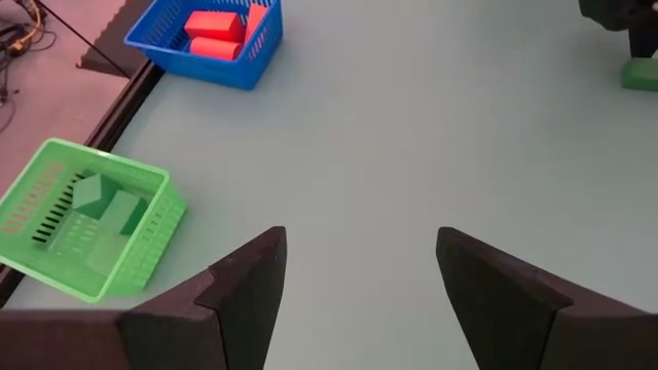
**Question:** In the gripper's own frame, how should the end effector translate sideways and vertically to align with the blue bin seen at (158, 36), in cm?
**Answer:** Left 21.8 cm, up 9.1 cm

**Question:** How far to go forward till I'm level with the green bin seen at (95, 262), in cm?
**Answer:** Around 18.2 cm

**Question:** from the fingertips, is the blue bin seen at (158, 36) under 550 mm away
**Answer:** Yes

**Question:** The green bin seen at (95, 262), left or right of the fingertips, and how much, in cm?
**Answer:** Left 24.3 cm

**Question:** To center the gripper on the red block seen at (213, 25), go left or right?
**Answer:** Left

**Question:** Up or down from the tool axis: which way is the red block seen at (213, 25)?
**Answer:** Up

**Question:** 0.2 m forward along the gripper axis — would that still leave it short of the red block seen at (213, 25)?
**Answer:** Yes

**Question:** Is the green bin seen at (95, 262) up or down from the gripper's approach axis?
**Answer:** Down

